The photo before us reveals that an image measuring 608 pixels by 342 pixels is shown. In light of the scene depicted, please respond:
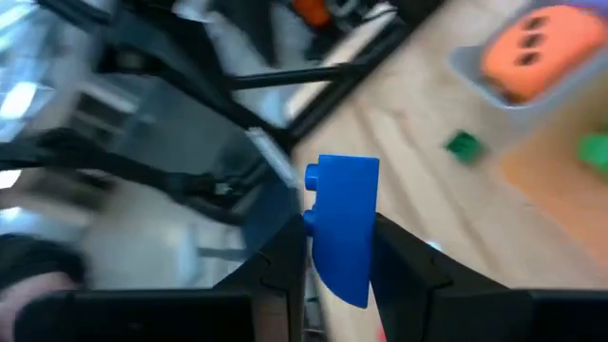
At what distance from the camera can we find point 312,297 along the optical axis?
1.509 ft

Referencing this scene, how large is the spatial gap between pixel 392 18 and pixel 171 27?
0.499 meters

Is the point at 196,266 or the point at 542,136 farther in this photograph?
the point at 196,266

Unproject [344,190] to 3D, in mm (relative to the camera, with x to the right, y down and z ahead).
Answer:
(12, 6, 98)

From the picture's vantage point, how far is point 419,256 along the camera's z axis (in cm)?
7.1

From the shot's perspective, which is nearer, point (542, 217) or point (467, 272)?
point (467, 272)

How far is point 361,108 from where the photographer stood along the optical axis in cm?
56.9

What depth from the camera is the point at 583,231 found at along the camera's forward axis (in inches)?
10.32

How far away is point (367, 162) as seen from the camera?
0.096m

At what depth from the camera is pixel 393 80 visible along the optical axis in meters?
0.534

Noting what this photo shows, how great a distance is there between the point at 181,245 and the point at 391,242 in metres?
1.090

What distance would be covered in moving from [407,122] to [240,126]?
1.110 ft

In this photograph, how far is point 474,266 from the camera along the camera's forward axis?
1.030 ft

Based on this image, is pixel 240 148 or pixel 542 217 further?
pixel 240 148

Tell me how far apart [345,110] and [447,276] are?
565 millimetres

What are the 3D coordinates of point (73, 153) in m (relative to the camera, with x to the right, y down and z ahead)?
(-0.417, -0.035, 0.548)

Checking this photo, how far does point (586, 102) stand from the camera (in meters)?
0.268

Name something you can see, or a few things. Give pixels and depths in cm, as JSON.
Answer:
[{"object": "blue brick", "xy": [342, 223], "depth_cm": 9.7}]
